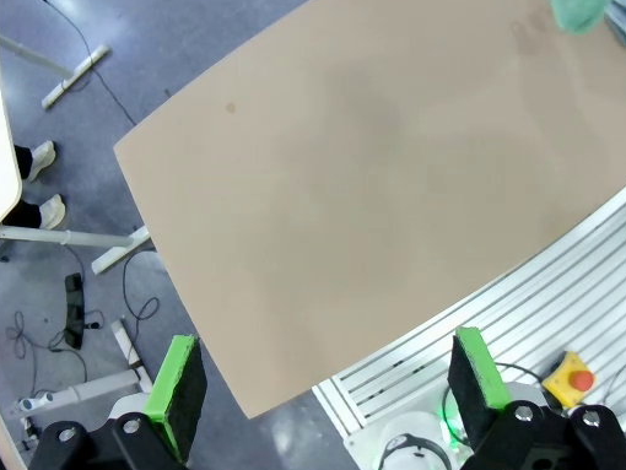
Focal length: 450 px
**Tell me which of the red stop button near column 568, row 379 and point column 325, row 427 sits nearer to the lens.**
The closer one is the red stop button near column 568, row 379.

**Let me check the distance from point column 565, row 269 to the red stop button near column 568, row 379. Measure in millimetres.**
Roughly 209 millimetres in a straight line.

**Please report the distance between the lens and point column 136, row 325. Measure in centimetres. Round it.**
It's roughly 182 centimetres from the lens.

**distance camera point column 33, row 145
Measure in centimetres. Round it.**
Point column 33, row 145 sits about 207 centimetres away.

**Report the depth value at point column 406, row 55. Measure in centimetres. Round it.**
Depth: 71 centimetres.

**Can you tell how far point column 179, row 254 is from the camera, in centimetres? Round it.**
Close to 79 centimetres.

